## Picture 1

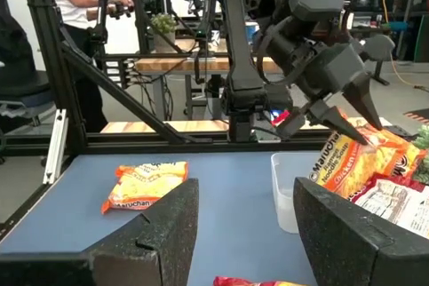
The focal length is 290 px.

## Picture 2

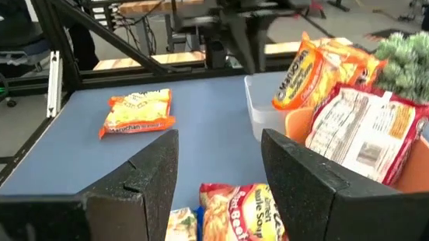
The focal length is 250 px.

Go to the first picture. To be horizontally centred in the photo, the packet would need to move left.
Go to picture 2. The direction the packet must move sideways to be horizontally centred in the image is left.
